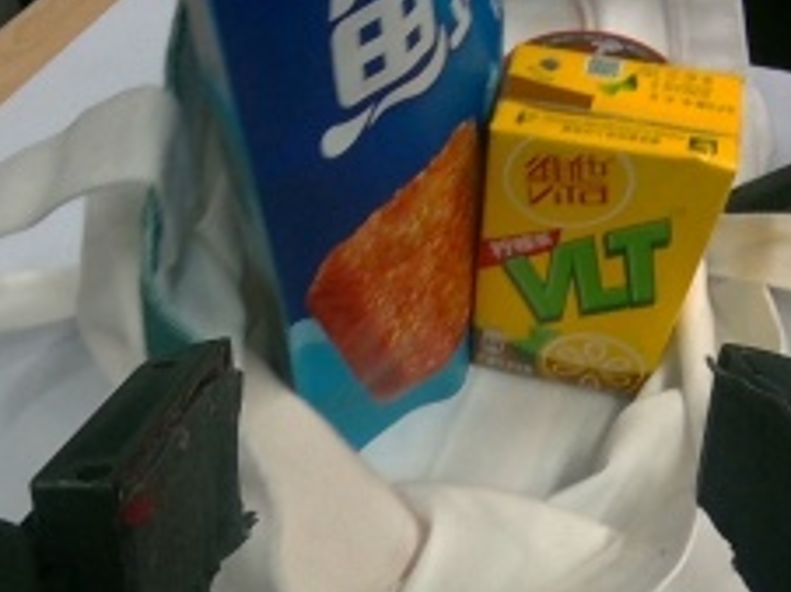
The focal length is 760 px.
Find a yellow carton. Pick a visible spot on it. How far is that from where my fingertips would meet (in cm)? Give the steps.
Where the fingertips would meet: at (467, 422), depth ≈ 11.4 cm
Yellow carton: at (610, 162), depth ≈ 19.6 cm
Ahead = object depth - fingertip depth = 19.6 - 11.4 = 8.2 cm
Right of the fingertips ≈ 4.4 cm
Down from the fingertips ≈ -6.1 cm
Total distance = √(ahead² + right² + down²) = √(8.2² + 4.4² + (-6.1)²) = 11.1 cm
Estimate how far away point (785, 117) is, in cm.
36.2
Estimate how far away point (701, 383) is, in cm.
23.7
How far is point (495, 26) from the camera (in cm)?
21.1
